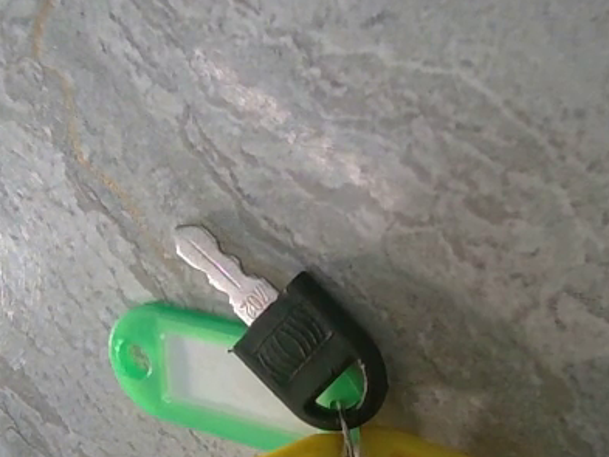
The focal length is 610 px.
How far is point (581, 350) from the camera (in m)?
0.079
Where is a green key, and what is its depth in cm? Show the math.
Location: (301, 347)
Endpoints: (189, 225), (371, 418)
Size in the image = sqrt((371 - 189)^2 + (418 - 225)^2) = 265 px
Actual size: about 4.1 cm
Depth = focal length * actual size / size in the image = 610 * 4.1 / 265 = 9.4 cm
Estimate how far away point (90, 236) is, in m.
0.105
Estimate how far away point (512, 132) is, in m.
0.072
